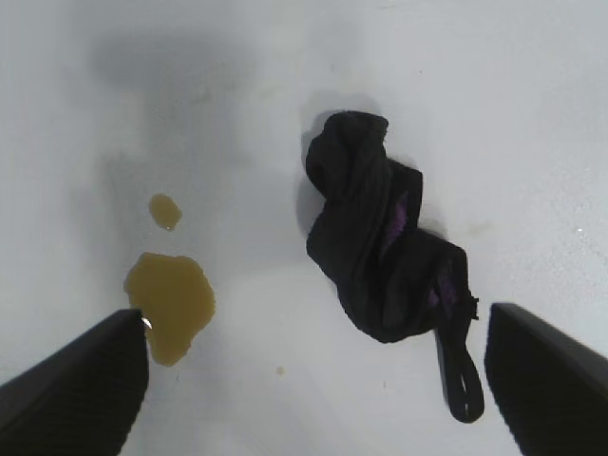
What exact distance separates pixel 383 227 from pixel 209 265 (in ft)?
0.371

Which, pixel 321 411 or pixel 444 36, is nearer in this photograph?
pixel 444 36

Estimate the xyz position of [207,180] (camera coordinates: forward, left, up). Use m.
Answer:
(0.282, 0.058, 0.021)

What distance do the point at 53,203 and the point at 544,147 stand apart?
11.22 inches

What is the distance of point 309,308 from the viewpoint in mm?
274

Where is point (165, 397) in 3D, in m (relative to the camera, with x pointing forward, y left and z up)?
(0.303, 0.087, -0.111)

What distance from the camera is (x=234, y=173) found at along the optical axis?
27.8 cm

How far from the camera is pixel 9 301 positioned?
0.326 metres

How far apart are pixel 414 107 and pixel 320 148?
0.054 meters

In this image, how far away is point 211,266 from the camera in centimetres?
28.7

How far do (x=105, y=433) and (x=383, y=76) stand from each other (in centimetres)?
20.8

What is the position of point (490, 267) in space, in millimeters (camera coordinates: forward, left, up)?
(245, -92, -25)

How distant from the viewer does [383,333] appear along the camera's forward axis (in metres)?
0.238

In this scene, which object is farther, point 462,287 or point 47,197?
point 47,197

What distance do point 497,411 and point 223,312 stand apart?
157 mm

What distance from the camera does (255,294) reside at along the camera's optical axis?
0.924 feet

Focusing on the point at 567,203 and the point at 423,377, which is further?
the point at 423,377

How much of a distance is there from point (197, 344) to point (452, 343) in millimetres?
148

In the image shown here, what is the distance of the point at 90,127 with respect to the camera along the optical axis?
0.299 metres

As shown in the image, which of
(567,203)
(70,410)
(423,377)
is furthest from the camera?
(423,377)

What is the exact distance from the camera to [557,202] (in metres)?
0.236

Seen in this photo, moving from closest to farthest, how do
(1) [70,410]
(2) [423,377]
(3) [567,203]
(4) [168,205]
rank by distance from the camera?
1. (1) [70,410]
2. (3) [567,203]
3. (2) [423,377]
4. (4) [168,205]

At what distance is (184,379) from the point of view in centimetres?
29.9
